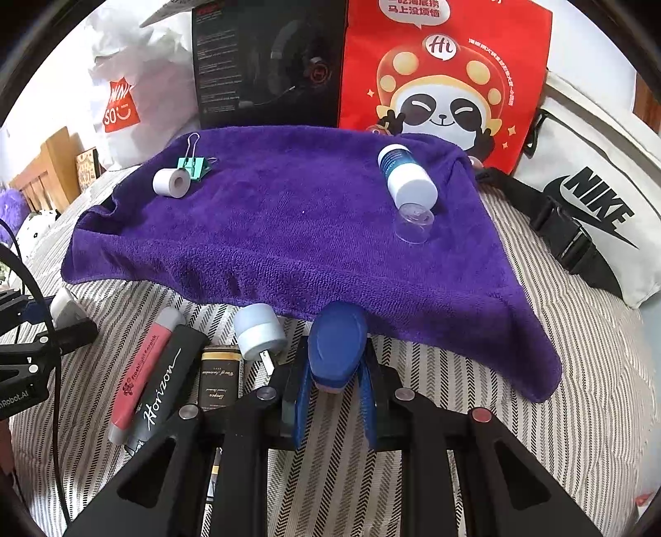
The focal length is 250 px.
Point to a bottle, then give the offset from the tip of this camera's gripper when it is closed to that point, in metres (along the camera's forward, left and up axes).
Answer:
[406,176], offset (0.048, -0.053, 0.116)

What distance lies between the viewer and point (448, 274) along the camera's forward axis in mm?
158

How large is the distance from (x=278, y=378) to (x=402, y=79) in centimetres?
28.9

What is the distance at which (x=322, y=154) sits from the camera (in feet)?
0.82

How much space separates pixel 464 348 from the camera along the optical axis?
11.9cm

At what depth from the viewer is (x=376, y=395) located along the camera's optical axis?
0.254 ft

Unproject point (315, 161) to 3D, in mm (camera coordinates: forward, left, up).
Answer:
(247, 21, 125)

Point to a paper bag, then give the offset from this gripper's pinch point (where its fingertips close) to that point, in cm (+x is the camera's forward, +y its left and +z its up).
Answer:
[446, 79], offset (5.6, -11.6, 24.9)

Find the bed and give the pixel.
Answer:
(558, 330)

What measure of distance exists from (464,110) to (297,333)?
27.9cm

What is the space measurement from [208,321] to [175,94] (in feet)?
1.11

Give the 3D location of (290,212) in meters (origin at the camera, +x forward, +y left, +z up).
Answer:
(0.190, 0.035, 0.053)

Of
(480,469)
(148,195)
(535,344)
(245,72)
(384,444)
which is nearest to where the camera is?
(480,469)

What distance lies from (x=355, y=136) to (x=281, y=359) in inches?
9.01

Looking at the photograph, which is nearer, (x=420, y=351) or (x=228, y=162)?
(x=420, y=351)

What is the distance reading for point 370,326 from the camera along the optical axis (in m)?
0.12

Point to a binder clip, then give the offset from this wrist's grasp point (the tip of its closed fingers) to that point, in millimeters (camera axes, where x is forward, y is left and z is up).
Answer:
(194, 165), offset (91, 151, 159)

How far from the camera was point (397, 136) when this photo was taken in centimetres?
23.6

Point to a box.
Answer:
[269, 61]

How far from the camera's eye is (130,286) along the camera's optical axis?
0.467ft

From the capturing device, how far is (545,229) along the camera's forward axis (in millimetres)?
195

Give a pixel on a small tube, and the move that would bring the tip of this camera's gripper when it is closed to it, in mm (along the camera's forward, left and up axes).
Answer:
(219, 378), offset (-26, 56, -10)

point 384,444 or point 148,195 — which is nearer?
point 384,444
